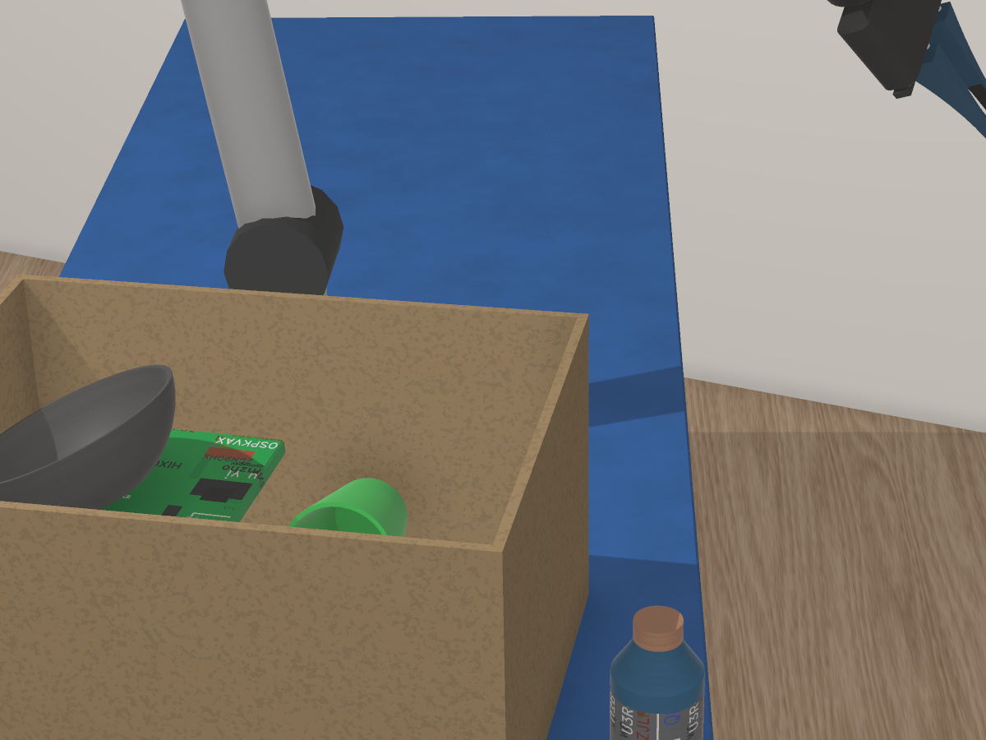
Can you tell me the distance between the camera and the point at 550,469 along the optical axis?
138.0 cm

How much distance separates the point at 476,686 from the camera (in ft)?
4.195

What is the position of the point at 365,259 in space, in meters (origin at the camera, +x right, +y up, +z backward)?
(-0.119, 0.103, -2.108)

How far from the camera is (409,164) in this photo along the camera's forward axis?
2312mm

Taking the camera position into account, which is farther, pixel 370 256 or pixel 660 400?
pixel 370 256

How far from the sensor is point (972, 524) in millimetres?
3471

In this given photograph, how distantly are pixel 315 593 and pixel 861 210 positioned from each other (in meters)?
2.501

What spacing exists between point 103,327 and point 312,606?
0.372 m

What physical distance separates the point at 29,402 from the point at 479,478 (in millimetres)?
321

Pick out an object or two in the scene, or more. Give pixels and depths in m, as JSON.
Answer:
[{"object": "bowl", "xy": [79, 426], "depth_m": 1.515}]

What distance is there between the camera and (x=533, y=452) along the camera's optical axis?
133.1 cm

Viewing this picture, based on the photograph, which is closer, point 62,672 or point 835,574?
point 62,672

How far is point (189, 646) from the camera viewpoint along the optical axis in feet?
4.283

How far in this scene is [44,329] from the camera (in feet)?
5.169

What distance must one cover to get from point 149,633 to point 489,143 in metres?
1.140

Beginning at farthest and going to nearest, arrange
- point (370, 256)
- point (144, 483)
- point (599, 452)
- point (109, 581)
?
point (370, 256), point (599, 452), point (144, 483), point (109, 581)

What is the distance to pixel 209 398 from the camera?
157.5 centimetres

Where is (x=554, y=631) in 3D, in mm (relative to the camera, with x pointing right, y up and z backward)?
(39, -167, -1446)
